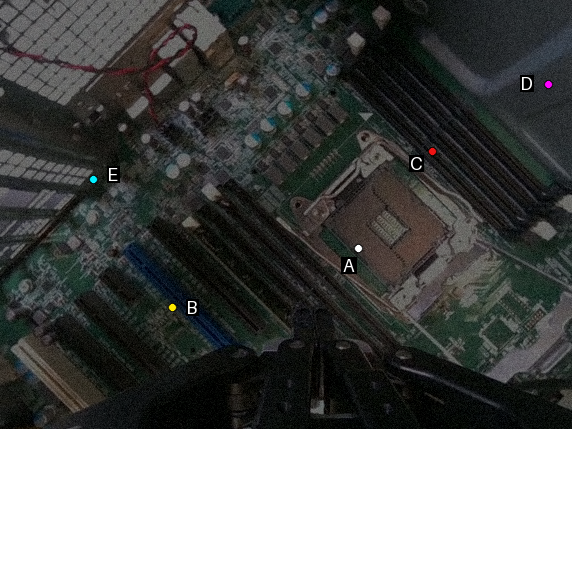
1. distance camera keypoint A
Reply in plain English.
Estimated at 206 millimetres.
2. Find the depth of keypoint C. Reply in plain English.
The camera is 203 millimetres from keypoint C.
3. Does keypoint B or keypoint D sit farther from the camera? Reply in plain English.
Keypoint B.
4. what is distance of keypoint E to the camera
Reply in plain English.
Close to 205 millimetres.
